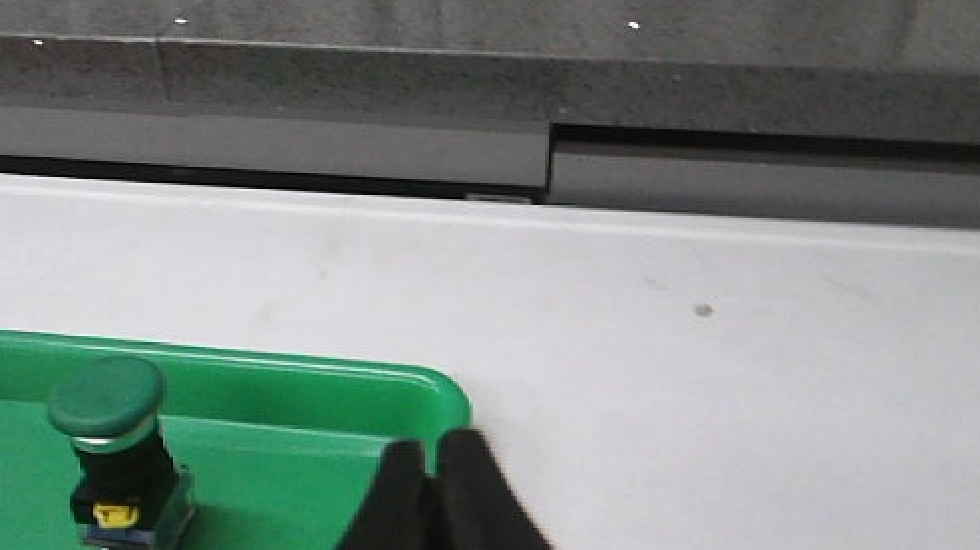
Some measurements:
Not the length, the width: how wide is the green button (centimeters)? 3.6
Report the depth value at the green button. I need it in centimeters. 33.5
